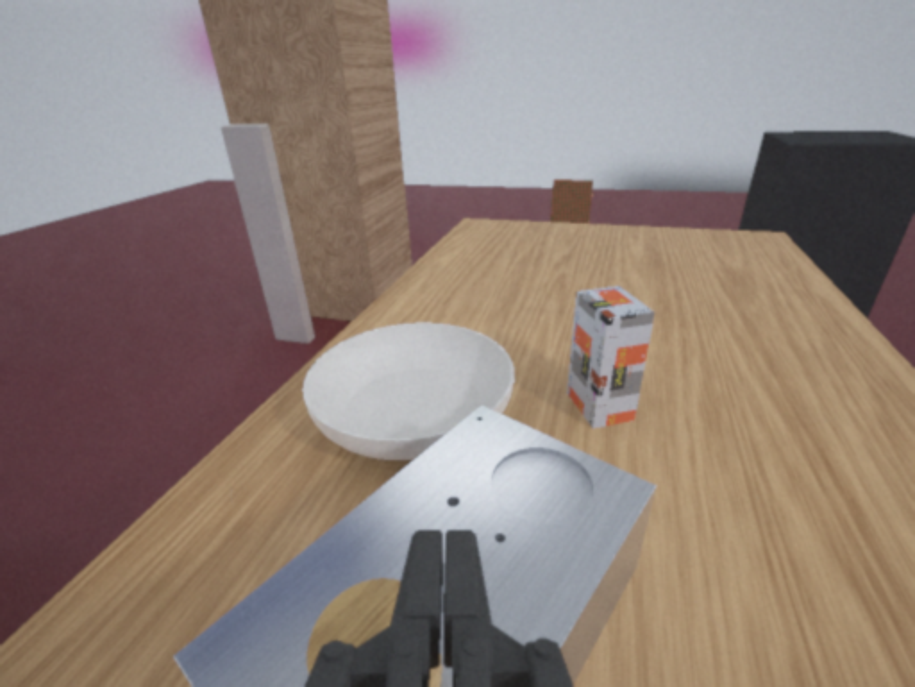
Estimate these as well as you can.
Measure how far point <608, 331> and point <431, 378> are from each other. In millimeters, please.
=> 171 millimeters
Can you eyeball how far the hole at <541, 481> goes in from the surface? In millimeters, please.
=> 4 millimeters
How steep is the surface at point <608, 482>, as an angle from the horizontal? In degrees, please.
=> 0 deg
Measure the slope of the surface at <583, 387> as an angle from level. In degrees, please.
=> 90 deg
